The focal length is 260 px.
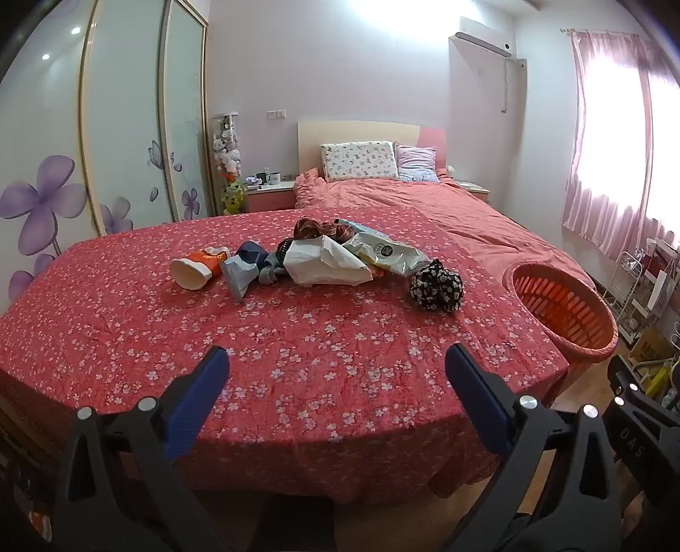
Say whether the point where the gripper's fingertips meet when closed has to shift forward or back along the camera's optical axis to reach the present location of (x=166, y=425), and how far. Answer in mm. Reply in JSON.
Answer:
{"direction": "back", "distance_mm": 75}

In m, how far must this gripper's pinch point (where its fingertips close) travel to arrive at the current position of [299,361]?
0.125

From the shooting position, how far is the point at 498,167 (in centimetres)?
249.0

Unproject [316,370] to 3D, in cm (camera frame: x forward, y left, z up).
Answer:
(23.2, 2.0, -8.5)

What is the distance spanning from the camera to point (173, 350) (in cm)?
24.0

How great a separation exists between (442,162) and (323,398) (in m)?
2.648

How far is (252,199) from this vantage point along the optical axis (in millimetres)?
2015

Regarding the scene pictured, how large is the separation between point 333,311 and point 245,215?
16.89 inches

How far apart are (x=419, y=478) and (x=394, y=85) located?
8.891 ft

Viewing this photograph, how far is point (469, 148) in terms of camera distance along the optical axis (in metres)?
2.338

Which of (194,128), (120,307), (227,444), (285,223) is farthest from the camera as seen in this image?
(194,128)

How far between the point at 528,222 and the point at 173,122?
352.8 cm

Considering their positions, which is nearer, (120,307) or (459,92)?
(120,307)

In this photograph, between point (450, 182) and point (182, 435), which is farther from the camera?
point (450, 182)

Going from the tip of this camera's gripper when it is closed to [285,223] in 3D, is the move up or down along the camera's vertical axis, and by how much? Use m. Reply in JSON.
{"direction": "up", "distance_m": 0.155}

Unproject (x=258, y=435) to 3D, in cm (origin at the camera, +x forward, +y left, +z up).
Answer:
(17.2, 6.3, -12.4)

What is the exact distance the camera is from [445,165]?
7.534ft

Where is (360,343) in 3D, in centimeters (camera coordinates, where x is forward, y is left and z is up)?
(26.3, -2.2, -6.7)

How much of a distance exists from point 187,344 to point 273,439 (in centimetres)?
15.0

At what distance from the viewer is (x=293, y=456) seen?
176 mm

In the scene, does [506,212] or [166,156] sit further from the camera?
[506,212]

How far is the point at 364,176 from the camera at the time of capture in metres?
2.059

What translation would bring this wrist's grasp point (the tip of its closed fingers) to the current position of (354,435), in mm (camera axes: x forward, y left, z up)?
(47, -13, -88)

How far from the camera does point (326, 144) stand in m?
2.079

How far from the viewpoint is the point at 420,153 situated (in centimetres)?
217.0

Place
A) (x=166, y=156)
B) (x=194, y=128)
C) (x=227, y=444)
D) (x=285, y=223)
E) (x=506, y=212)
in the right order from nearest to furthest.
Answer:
(x=227, y=444) < (x=285, y=223) < (x=166, y=156) < (x=194, y=128) < (x=506, y=212)
